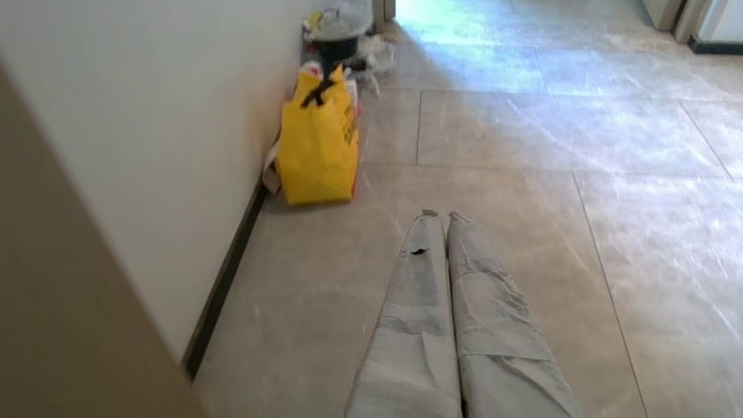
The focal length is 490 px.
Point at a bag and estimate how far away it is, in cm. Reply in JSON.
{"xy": [321, 135], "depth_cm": 105.2}
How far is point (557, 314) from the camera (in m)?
0.973
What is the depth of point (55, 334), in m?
0.317
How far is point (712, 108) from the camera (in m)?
1.559
